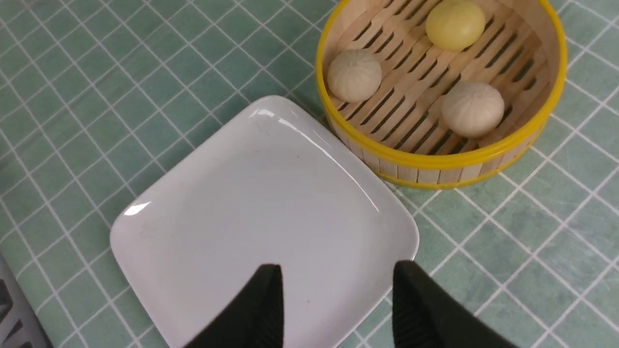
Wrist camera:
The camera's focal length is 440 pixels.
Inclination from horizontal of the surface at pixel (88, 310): 0 deg
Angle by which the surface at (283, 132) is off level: 26 deg
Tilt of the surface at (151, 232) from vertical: 70 deg
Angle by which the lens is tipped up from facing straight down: 26 deg
